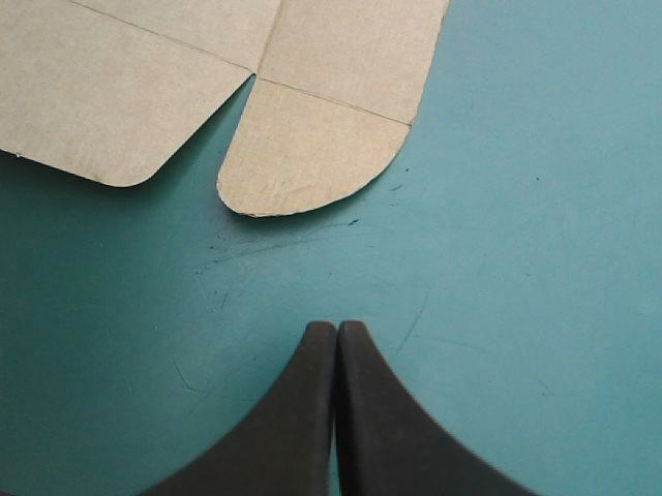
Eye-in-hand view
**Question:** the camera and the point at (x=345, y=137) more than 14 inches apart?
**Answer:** No

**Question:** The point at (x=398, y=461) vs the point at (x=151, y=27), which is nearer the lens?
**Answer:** The point at (x=398, y=461)

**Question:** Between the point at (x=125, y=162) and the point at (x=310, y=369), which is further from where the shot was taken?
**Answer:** The point at (x=125, y=162)

